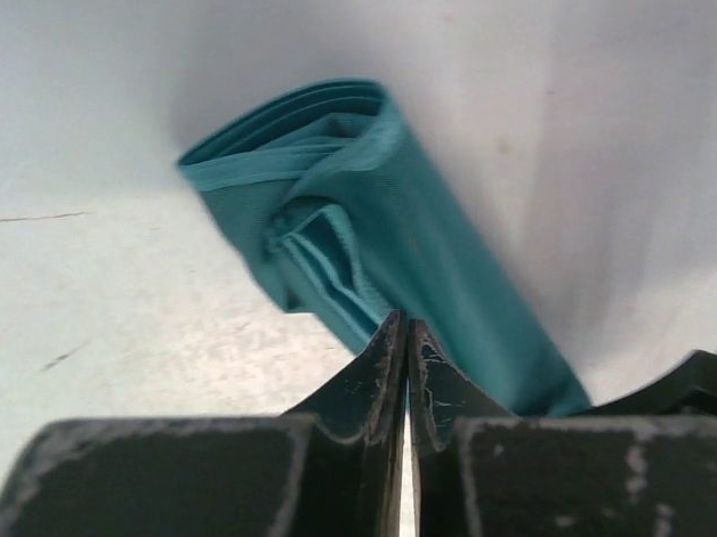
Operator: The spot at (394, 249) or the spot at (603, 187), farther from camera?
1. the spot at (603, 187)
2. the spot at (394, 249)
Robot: 1
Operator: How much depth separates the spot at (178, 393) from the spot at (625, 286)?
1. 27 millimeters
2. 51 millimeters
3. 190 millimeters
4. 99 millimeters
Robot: 2
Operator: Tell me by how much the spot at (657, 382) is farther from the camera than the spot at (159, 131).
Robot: 26 millimeters
